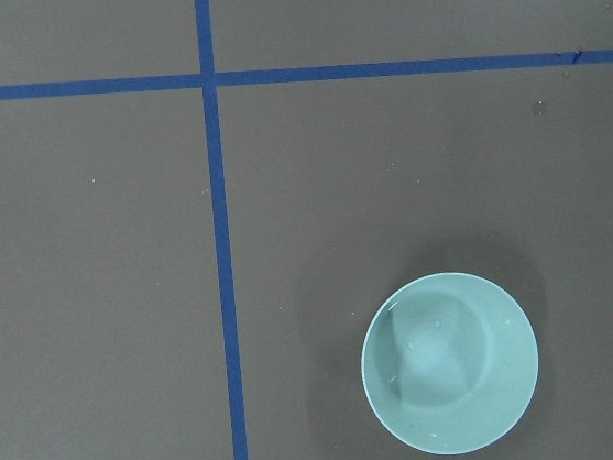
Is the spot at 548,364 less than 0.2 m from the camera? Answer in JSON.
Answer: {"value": false}
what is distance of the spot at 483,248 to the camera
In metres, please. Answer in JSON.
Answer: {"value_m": 0.390}
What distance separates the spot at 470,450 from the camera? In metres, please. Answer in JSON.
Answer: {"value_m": 0.350}
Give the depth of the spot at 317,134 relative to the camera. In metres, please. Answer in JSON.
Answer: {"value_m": 0.382}
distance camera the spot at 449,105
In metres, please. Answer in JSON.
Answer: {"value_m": 0.389}
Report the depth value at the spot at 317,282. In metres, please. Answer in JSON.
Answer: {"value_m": 0.381}
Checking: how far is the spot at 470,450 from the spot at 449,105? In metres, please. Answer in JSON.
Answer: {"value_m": 0.251}
